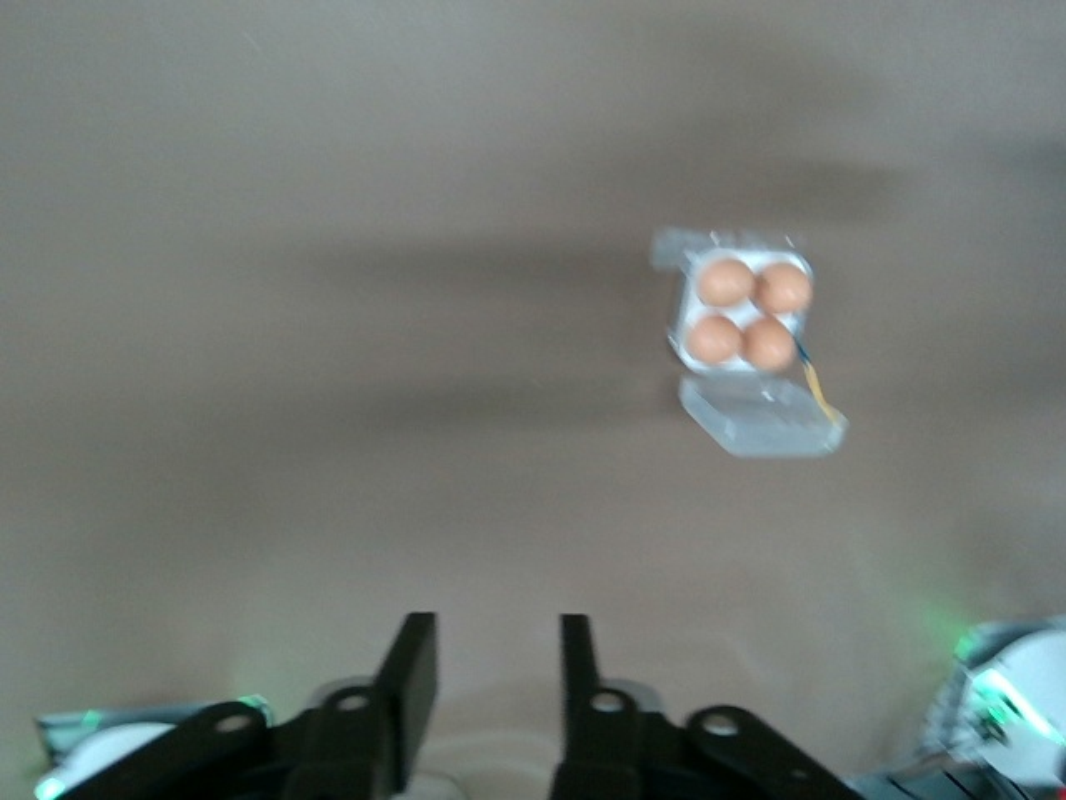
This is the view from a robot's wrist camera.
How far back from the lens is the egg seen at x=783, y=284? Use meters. 0.492 m.
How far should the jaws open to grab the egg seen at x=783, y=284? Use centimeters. 4.3 cm.
